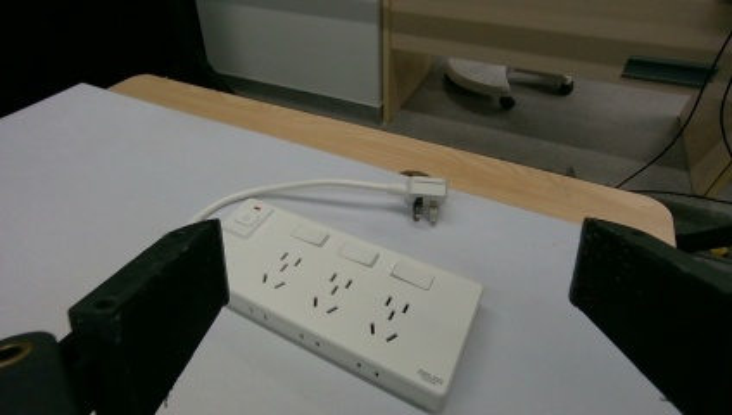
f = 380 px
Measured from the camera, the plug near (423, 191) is 33.0 centimeters away.
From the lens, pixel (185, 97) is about 58.8 centimeters away.
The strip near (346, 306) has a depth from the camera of 25.5 centimeters.
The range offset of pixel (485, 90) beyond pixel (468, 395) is 152.0 centimeters.
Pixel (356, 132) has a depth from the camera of 50.2 centimeters.
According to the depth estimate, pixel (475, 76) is 177.8 centimeters from the camera.
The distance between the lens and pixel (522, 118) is 170.6 centimeters.
